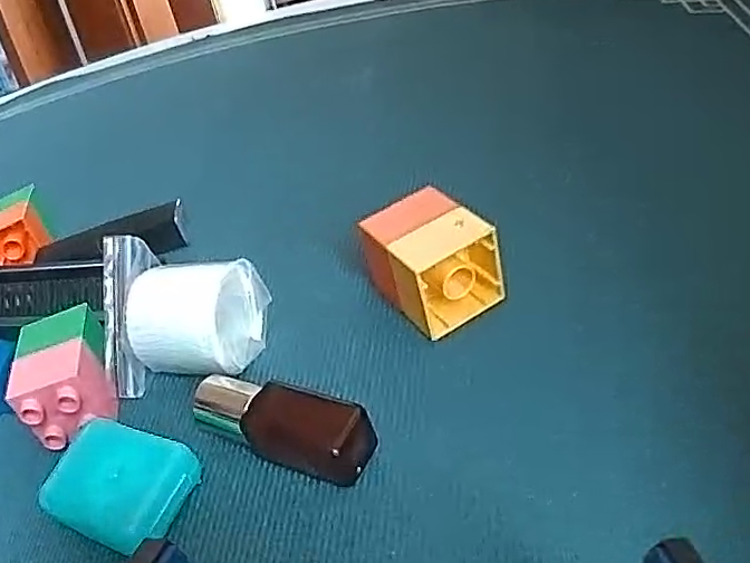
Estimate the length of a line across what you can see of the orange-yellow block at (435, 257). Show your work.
Actual size: about 4.8 cm
Edge pixels: (400, 200), (471, 317)
Apparent size = sqrt((471 - 400)^2 + (317 - 200)^2) = 137 px
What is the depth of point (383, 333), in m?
0.24
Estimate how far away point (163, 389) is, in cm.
24.2
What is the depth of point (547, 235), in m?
0.26
